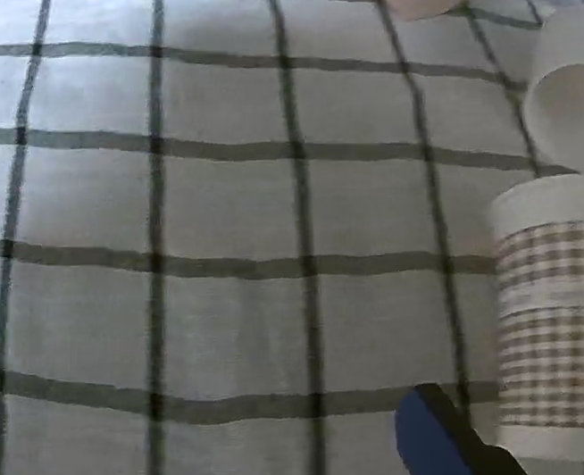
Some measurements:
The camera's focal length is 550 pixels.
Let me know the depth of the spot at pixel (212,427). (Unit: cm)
18 cm
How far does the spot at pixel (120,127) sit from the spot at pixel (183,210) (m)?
0.05 m
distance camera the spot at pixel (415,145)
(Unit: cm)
24 cm
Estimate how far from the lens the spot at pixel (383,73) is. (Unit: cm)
26 cm
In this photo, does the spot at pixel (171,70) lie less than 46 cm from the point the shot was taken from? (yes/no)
yes
